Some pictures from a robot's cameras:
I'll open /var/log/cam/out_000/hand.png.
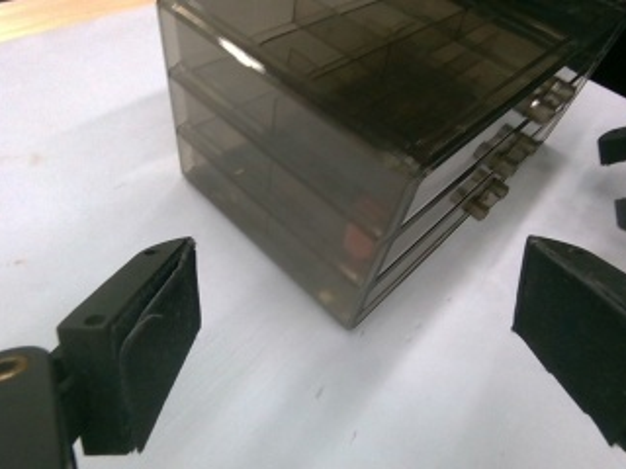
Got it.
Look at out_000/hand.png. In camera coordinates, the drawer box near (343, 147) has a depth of 0.137 m.
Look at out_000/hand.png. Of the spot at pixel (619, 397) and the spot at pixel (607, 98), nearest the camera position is the spot at pixel (619, 397).
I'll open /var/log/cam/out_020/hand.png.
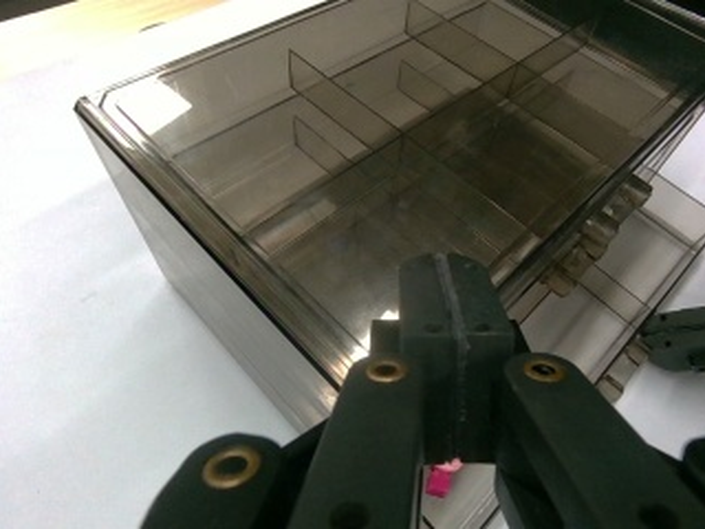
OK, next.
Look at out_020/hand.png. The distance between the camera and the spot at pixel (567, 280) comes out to 0.180 m.
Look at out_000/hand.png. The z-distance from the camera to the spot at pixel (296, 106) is 0.143 m.
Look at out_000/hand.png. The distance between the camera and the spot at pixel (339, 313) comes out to 0.199 m.
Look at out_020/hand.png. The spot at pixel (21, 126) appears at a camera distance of 0.285 m.
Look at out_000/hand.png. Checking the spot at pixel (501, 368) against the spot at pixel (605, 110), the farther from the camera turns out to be the spot at pixel (605, 110).
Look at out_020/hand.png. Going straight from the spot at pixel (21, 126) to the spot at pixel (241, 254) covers 0.239 m.
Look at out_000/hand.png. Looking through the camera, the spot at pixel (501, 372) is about 0.205 m away.
